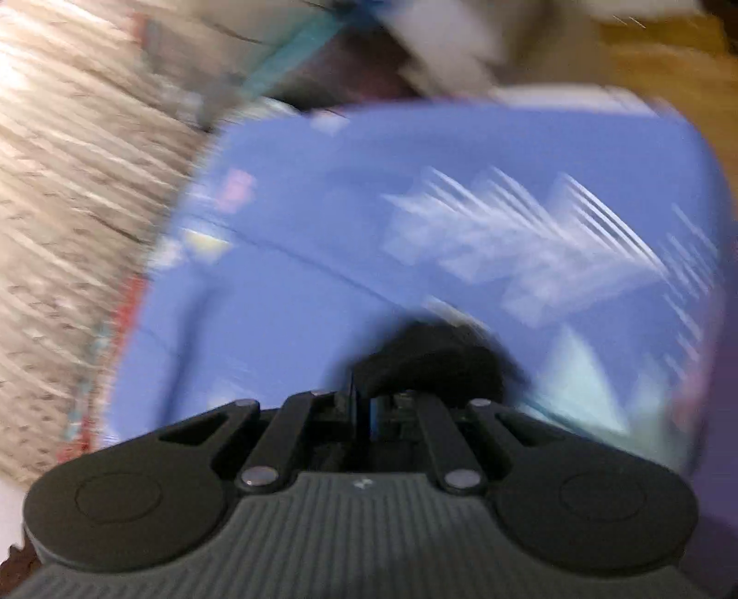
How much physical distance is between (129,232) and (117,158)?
12.47 inches

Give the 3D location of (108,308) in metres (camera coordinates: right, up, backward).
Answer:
(-1.105, -0.028, -1.203)

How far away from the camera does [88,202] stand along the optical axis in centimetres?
102.2

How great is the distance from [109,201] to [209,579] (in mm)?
1516

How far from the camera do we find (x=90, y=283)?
1.122 metres

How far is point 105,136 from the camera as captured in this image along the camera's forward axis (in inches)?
38.42

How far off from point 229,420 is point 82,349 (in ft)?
5.364

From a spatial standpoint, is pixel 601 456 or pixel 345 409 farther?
pixel 345 409

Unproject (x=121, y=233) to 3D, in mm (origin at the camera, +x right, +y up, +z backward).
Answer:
(-998, 283, -1152)

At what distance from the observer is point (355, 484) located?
0.056 m

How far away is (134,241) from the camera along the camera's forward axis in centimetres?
119.8

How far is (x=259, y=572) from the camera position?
35 millimetres

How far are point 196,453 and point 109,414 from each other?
82.3 centimetres

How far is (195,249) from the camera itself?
1.821 feet

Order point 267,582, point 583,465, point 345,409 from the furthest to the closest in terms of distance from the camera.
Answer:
1. point 345,409
2. point 583,465
3. point 267,582

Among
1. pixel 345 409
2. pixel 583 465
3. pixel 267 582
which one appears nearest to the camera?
pixel 267 582

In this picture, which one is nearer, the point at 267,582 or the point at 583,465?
the point at 267,582

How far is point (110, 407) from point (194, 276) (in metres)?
0.420

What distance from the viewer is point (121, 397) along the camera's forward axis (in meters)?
0.610

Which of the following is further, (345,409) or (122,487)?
(345,409)

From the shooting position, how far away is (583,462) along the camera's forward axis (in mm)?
54

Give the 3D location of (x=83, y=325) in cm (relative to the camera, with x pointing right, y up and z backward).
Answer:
(-122.0, -9.9, -114.1)

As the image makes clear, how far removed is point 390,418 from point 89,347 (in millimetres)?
1641
